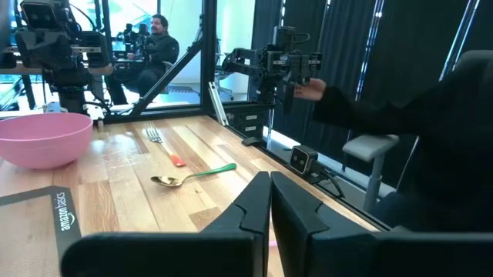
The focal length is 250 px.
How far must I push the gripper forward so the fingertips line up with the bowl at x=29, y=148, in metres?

~0.262 metres.

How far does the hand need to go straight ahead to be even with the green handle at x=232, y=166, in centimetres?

~36.4 centimetres.

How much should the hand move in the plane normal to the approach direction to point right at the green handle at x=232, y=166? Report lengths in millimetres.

Left by 44 millimetres / down by 168 millimetres.

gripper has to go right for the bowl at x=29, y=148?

No.

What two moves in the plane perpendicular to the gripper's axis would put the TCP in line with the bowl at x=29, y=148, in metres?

Left by 0.355 metres / down by 0.089 metres.

